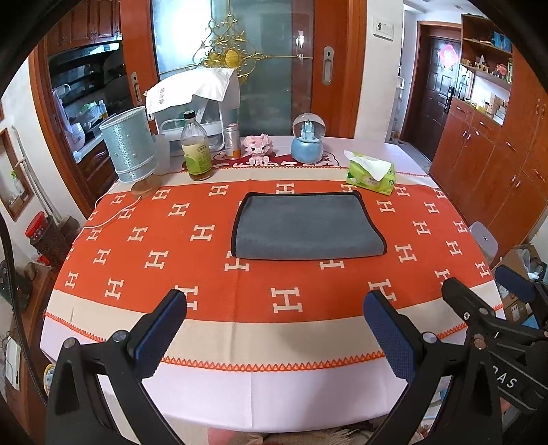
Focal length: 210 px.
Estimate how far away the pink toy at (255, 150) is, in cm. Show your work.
True size ≈ 8.3 cm
Endpoints: (246, 152), (273, 148)
Size in pixels = √((273 − 246)² + (152 − 148)²) = 27 px
Distance from the camera = focal length × true size ÷ size in pixels = 210 × 8.3 ÷ 27 = 64.6 cm
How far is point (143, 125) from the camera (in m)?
0.416
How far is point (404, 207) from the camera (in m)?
0.489
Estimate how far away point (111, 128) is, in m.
0.350
